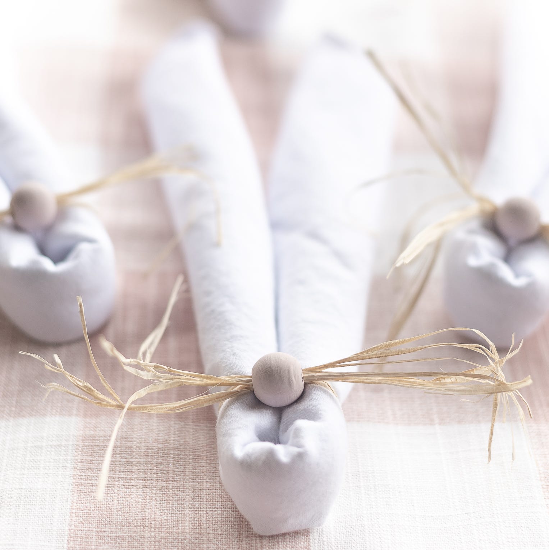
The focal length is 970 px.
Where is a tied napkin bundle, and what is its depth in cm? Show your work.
Pixel: (280, 289)
Opposite edges: (207, 27), (296, 528)
Span in the image = sqrt((296 - 207)^2 + (528 - 27)^2) = 509 px
True span ≈ 20.7 cm
Distance = focal length * true span / span in the image = 970 * 20.7 / 509 = 39.4 cm
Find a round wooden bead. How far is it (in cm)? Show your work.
Pixel: (277, 379)
Opposite edges: (275, 351), (279, 406)
Span in the image = sqrt((279 - 275)^2 + (406 - 351)^2) = 55 px
True span ≈ 1.9 cm
Distance = focal length * true span / span in the image = 970 * 1.9 / 55 = 33.5 cm
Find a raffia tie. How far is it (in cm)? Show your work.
Pixel: (312, 375)
Opposite edges: (46, 387), (527, 379)
Span in the image = sqrt((527 - 46)^2 + (387 - 379)^2) = 481 px
True span ≈ 17.3 cm
Distance = focal length * true span / span in the image = 970 * 17.3 / 481 = 34.9 cm
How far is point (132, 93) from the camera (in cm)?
52.8
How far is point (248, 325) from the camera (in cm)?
36.9
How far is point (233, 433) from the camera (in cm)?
33.4
